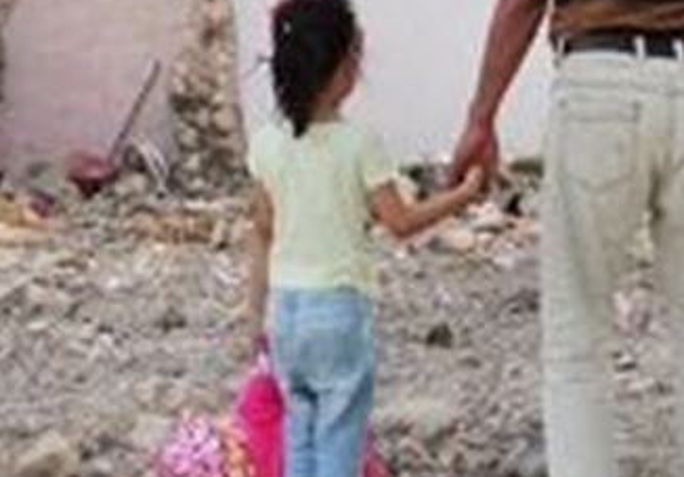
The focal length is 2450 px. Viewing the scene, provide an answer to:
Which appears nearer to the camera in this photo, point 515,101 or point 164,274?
point 164,274

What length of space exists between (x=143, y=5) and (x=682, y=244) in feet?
32.4

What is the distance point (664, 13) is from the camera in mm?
4756

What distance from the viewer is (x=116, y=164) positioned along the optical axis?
1428cm

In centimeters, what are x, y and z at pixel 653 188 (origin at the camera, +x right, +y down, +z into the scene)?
(61, -10, 479)

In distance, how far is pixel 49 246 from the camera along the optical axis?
1213 centimetres

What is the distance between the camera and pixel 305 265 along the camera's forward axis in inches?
197

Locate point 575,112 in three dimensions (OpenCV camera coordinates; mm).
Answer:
(456, -245, 4769)

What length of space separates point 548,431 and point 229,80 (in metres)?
9.43

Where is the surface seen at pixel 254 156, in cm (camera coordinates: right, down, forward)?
(-18, -17, 510)

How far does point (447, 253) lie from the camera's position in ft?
37.3

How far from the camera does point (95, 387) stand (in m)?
8.32

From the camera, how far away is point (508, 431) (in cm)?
670

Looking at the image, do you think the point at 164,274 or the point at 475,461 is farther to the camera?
the point at 164,274

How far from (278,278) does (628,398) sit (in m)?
2.41

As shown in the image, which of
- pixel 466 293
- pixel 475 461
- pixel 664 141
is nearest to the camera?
pixel 664 141

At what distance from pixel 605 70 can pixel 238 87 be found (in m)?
9.41

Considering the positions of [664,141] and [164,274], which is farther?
[164,274]

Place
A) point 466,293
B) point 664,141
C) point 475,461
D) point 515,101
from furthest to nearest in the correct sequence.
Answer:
1. point 515,101
2. point 466,293
3. point 475,461
4. point 664,141

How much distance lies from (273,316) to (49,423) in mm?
2591

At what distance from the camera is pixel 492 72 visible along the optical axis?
15.6 feet

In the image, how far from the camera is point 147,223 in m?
12.8

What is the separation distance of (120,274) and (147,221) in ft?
6.05
